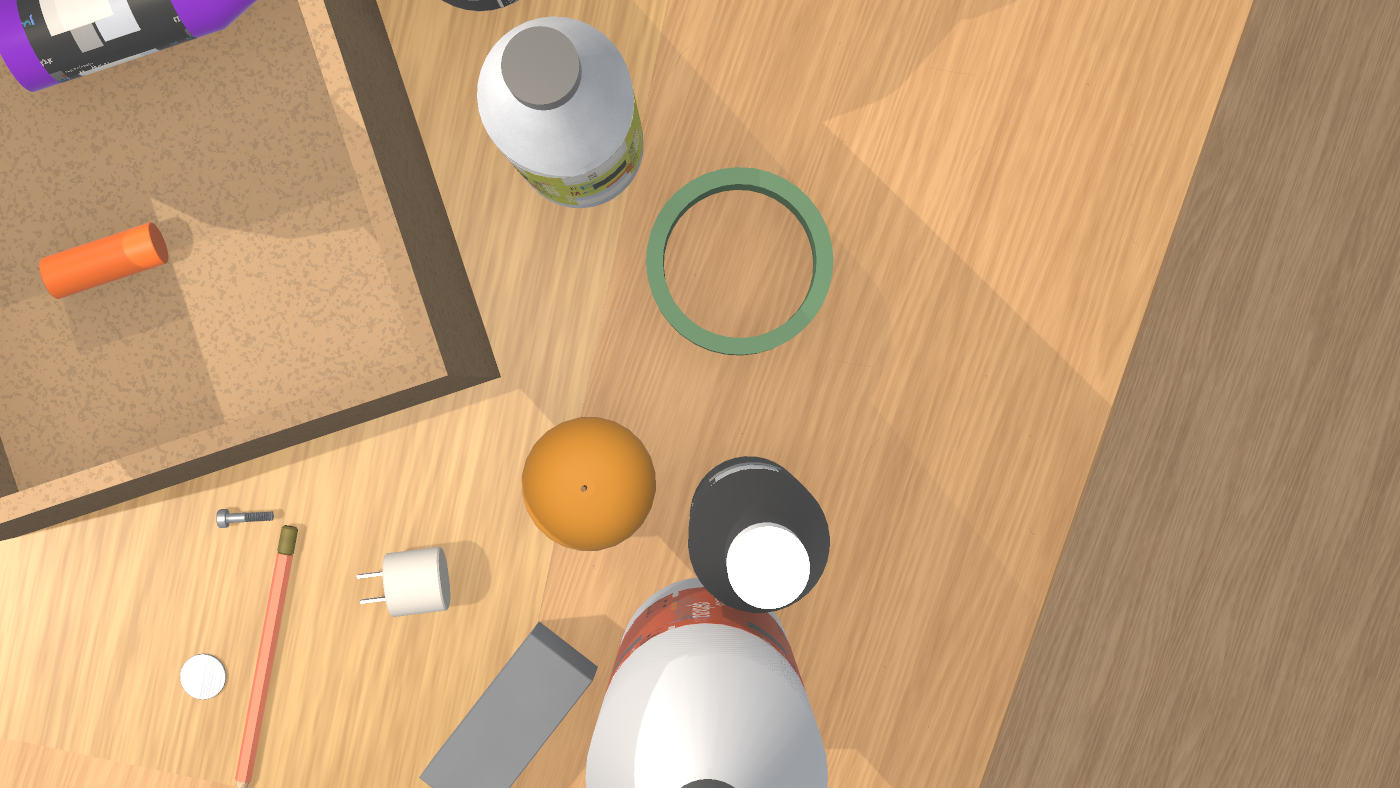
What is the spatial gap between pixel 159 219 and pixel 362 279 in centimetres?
10.7

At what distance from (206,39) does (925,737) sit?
509mm

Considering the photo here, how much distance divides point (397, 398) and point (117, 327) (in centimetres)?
20.6

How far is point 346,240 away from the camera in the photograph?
80.0cm

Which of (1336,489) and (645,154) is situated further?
(1336,489)

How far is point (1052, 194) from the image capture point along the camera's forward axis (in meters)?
0.80

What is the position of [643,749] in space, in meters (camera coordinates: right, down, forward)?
(-0.019, 0.122, 0.541)

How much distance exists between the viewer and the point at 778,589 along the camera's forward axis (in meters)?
0.57

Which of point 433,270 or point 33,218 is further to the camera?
point 33,218

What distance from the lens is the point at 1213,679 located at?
157.2cm

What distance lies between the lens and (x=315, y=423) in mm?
665

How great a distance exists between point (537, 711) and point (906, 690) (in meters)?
0.19

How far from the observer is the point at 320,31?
24.89 inches

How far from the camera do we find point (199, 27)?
2.518 ft

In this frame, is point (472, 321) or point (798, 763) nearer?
point (798, 763)

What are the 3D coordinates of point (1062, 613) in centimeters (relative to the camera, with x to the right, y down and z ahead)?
(36.1, 21.9, 157.2)

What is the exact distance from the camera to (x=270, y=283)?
31.49 inches
